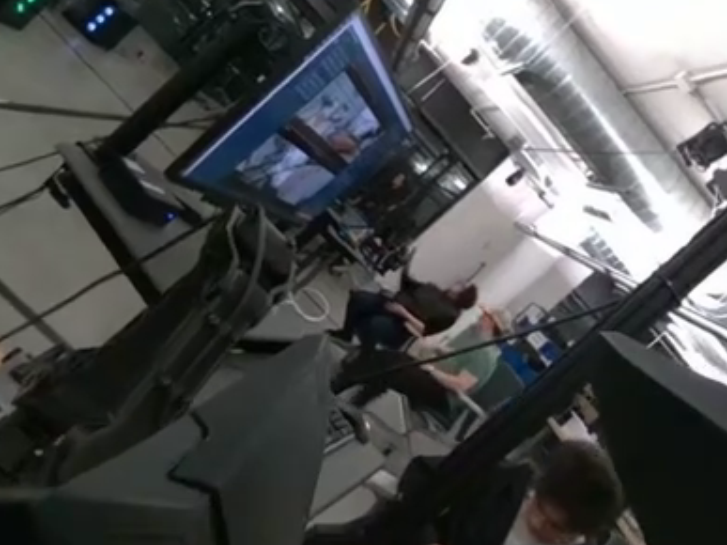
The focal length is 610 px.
<question>What's the distance from my viewpoint to the spot at pixel x=6, y=388? No need to be exact. Say it as you would aloud.</question>
<answer>seventy-six centimetres</answer>
<question>In this picture, how far from the camera is the spot at pixel x=158, y=309? No need to be exact. Say it as you would aloud.</question>
<answer>sixty-three centimetres</answer>
<question>Quick one: depth of the spot at pixel x=10, y=126? No need to be exact. Say it as you would aloud.</question>
<answer>three hundred fifty-two centimetres</answer>
